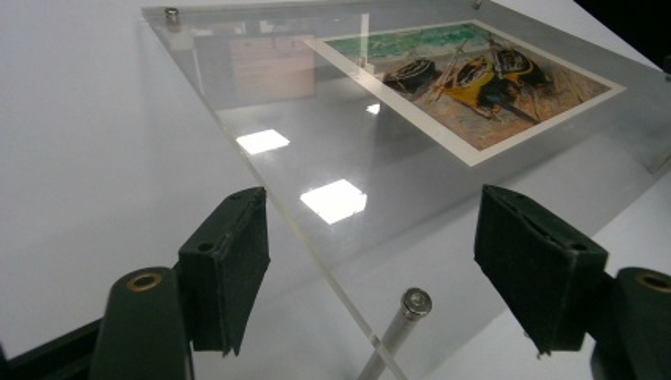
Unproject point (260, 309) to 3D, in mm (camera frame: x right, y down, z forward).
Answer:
(-31, 49, 141)

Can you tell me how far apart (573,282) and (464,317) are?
109mm

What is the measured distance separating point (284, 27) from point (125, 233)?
6.93 inches

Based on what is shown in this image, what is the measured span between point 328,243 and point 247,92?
9.7cm

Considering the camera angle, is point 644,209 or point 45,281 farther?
point 644,209

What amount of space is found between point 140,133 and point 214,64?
2.40 inches

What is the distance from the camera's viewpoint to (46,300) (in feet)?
0.403

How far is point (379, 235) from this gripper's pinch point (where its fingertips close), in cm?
5.4

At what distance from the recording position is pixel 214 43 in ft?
0.706

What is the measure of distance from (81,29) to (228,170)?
12.7 cm

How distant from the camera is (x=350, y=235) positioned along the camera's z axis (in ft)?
0.515

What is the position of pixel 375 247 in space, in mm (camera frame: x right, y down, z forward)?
(19, 27, 161)

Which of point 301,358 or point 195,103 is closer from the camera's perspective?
point 301,358

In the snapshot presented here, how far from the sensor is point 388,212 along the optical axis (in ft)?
0.560

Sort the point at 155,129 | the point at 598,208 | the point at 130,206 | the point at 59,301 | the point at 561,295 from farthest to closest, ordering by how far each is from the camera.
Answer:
the point at 598,208, the point at 155,129, the point at 130,206, the point at 59,301, the point at 561,295

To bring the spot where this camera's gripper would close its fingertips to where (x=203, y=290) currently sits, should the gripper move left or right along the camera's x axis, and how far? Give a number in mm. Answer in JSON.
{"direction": "left", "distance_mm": 34}

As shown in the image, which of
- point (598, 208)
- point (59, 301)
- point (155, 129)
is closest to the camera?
point (59, 301)

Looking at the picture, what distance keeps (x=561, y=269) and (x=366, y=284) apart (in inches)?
3.72

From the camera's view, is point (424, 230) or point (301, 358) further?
point (424, 230)

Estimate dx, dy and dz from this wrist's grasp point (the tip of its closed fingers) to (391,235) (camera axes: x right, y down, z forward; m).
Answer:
(0.018, 0.014, 0.054)

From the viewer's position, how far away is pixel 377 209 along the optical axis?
0.168 meters

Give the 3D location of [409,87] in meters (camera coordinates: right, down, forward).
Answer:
(0.039, -0.055, 0.184)

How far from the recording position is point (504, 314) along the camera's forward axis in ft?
0.558

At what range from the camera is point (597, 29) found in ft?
1.434

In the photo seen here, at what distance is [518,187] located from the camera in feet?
0.718

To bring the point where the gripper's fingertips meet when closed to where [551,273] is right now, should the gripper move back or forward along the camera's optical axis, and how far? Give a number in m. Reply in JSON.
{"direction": "back", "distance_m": 0.047}

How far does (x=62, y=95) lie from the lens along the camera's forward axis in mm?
170
